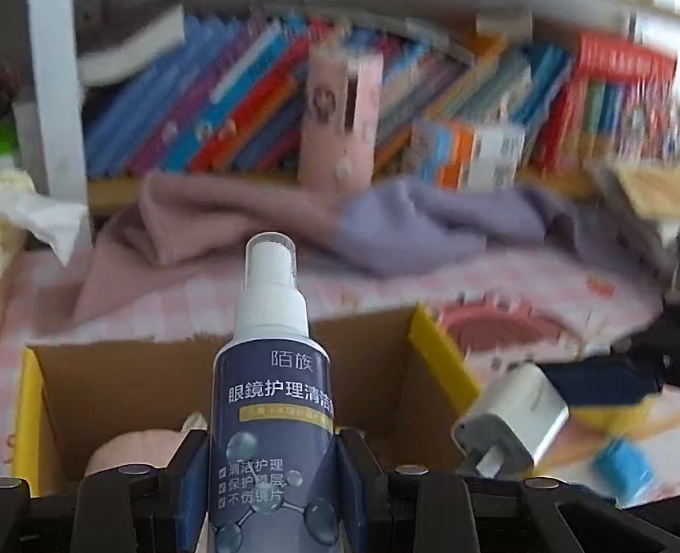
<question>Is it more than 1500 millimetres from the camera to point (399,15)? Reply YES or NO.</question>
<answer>NO</answer>
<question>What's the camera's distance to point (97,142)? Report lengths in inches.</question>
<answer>25.1 inches</answer>
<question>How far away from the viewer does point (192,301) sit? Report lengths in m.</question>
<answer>0.544 metres</answer>
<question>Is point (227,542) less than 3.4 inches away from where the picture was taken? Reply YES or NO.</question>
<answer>NO</answer>
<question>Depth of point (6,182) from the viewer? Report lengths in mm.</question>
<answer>463 millimetres</answer>
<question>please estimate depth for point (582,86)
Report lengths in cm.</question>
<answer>82.6 centimetres</answer>
